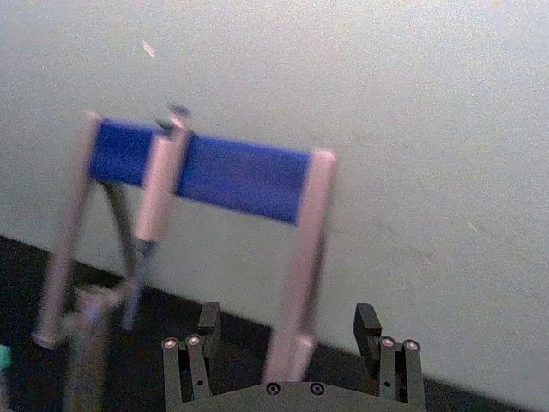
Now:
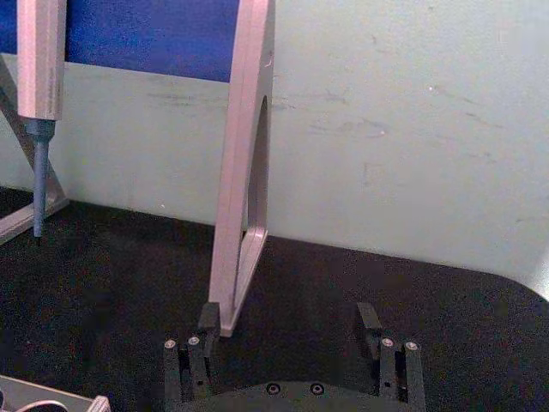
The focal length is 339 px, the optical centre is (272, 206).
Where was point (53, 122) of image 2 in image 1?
[158, 243]
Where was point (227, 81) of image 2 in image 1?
[296, 217]
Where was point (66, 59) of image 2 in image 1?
[176, 195]
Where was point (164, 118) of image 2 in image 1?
[238, 228]
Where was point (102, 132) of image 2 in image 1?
[186, 235]
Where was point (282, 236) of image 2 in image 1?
[334, 344]
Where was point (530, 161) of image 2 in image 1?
out of view
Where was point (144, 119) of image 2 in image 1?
[222, 228]
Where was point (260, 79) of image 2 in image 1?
[324, 222]
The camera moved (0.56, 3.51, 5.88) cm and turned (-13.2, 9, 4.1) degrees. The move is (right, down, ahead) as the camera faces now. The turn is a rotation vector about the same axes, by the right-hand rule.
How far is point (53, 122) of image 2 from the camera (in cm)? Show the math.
Match in image 1: (158, 243)
Lens distortion: small
Without the rotation = (158, 243) rotated by (13.2, -9, -4.1) degrees = (95, 175)
Parallax in y = 175 − 122 = 53 px
Pixels from centre = 175 − 206 = -31 px
Depth = (focal length × move down − pixels from centre × move ahead) / parallax = (339 × 3.51 − (-31) × 5.88) / 53 = (1189.89 − (-182.28)) / 53 = 1372.17 / 53 = 25.9 cm
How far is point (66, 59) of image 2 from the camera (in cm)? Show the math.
Match in image 1: (176, 195)
Lens distortion: small
Without the rotation = (176, 195) rotated by (13.2, -9, -4.1) degrees = (107, 121)
Parallax in y = 121 − 59 = 62 px
Pixels from centre = 121 − 206 = -85 px
Depth = (focal length × move down − pixels from centre × move ahead) / parallax = (339 × 3.51 − (-85) × 5.88) / 62 = (1189.89 − (-499.8)) / 62 = 1689.69 / 62 = 27.3 cm
